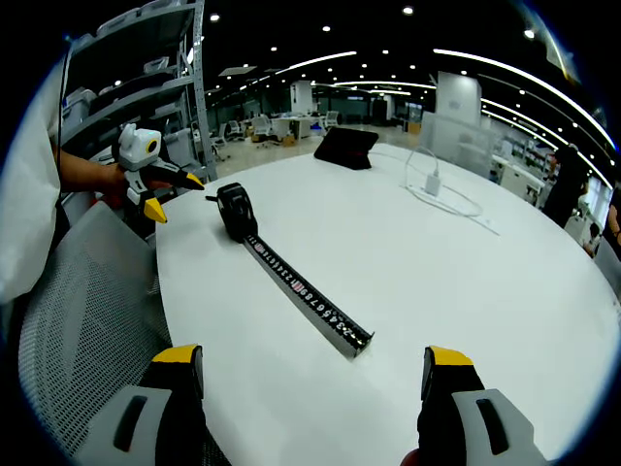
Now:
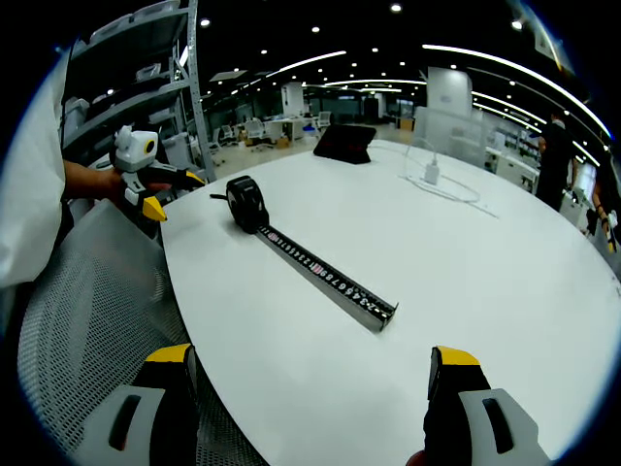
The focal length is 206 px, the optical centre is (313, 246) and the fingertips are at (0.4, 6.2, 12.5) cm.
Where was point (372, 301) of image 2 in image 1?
[349, 326]
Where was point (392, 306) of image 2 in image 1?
[368, 333]
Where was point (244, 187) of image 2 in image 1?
[232, 196]
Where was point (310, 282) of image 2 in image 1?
[290, 300]
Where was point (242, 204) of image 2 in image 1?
[230, 212]
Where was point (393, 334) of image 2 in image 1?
[368, 361]
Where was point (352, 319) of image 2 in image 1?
[328, 343]
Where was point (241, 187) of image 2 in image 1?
[229, 196]
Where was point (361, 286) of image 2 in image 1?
[339, 310]
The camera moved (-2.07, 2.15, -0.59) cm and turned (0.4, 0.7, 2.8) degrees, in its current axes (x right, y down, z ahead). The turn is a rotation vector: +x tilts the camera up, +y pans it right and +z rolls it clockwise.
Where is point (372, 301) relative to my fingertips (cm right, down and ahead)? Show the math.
Same point in image 1: (349, 326)
Lens distortion: too large to triangulate
Depth by eye ≈ 18.6 cm
Right of the camera ≈ 5.7 cm
Down from the camera ≈ 5.2 cm
From the fingertips = (right, down, depth) - fingertips = (5.7, 5.2, 18.6) - (0.4, 6.2, 12.5) = (5.3, -1.0, 6.1) cm
Would the fingertips close on that exact spot? no
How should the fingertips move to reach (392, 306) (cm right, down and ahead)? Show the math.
Same point in image 1: (368, 333)
Lens distortion: too large to triangulate
Depth by eye ≈ 17.6 cm
Right of the camera ≈ 7.4 cm
Down from the camera ≈ 5.6 cm
From the fingertips = (right, down, depth) - fingertips = (7.4, 5.6, 17.6) - (0.4, 6.2, 12.5) = (7.0, -0.6, 5.1) cm
Would the fingertips close on that exact spot? no
